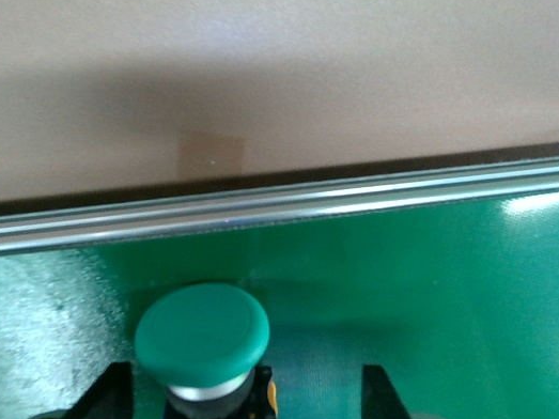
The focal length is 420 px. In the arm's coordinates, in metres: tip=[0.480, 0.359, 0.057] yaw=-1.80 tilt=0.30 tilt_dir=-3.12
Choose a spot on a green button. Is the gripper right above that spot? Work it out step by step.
Green button: pixel (203, 343)
Where the gripper would land: (251, 377)
Gap right in the picture ≈ -0.014 m
Gap up in the picture ≈ 0.038 m
Picture right, in the arm's axes = (cos(yaw), sin(yaw)) = (cos(-1.80), sin(-1.80)) = (-0.227, -0.974)
Picture up, in the arm's axes = (-sin(yaw), cos(yaw)) = (0.974, -0.227)
Move = gap right × picture right + gap up × picture up = -0.014 × (-0.227, -0.974) + 0.038 × (0.974, -0.227) = (0.040, 0.005) m
Goal = tip + move = (0.480, 0.359) + (0.040, 0.005) = (0.520, 0.364) m
Distance to move = √(0.040² + 0.005²) = 0.040 m
Lined up (within 0.02 m)? 0.040 ≥ 0.02, so no
